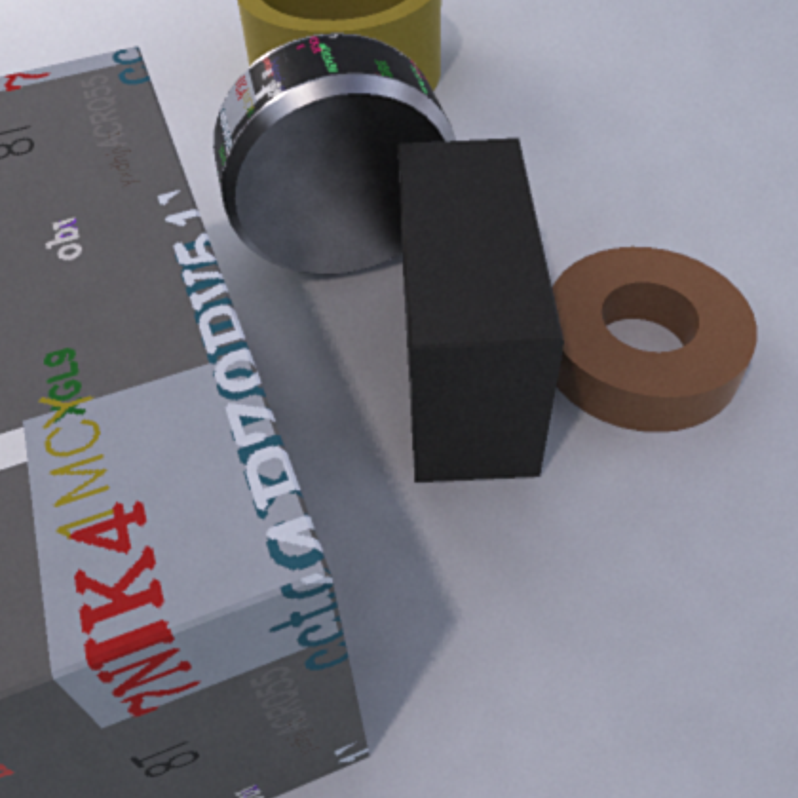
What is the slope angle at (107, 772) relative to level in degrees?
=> 90
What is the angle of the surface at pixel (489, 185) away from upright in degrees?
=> 90
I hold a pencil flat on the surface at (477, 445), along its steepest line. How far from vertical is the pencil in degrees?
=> 0
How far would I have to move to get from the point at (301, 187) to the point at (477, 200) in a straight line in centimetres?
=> 6.8
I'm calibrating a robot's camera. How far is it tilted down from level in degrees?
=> 53
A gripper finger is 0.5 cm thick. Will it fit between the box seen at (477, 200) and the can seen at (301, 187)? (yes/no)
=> yes
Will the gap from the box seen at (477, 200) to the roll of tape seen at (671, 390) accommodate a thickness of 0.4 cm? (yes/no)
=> yes
